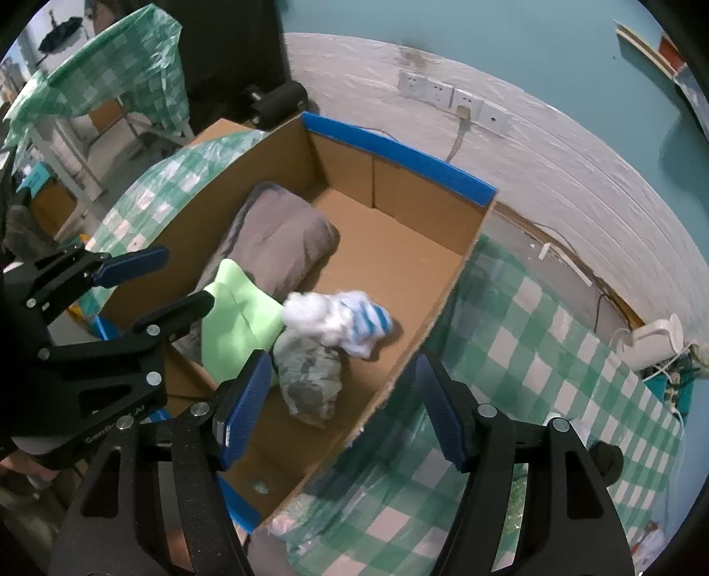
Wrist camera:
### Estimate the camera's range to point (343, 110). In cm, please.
The distance between the lens and point (343, 110) is 86.8 cm.

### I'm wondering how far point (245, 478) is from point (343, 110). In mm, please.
Point (343, 110) and point (245, 478) sit about 1073 mm from each other.

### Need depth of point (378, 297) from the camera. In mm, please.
The camera sees point (378, 297) at a depth of 281 mm.

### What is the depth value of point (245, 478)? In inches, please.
Measured from the camera, point (245, 478) is 6.3 in away.

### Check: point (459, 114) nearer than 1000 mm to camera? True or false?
true

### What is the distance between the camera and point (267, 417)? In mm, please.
Point (267, 417) sits 237 mm from the camera.

